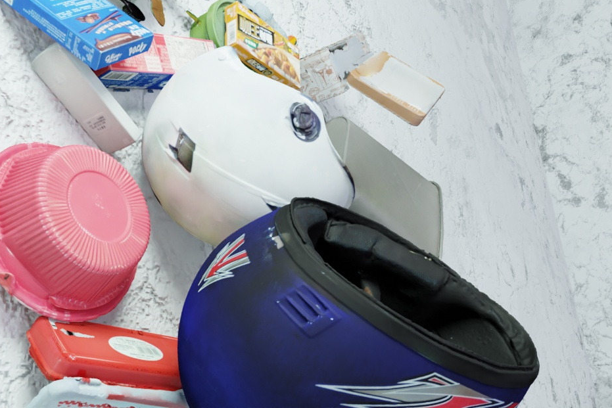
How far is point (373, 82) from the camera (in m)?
0.932
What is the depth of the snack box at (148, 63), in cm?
76.1
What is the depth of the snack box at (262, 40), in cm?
88.9
